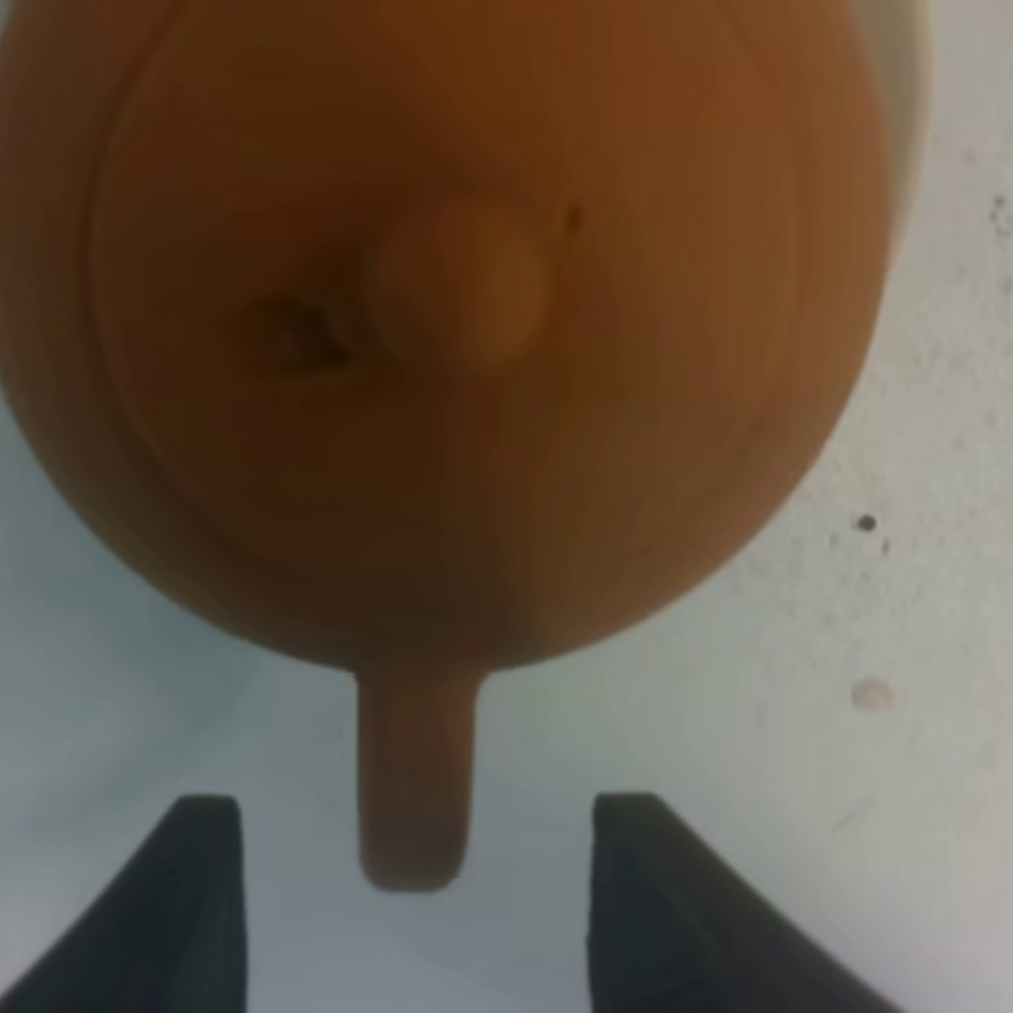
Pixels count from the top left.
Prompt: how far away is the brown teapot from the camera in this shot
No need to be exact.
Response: 4 inches.

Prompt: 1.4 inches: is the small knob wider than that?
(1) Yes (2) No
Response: (2)

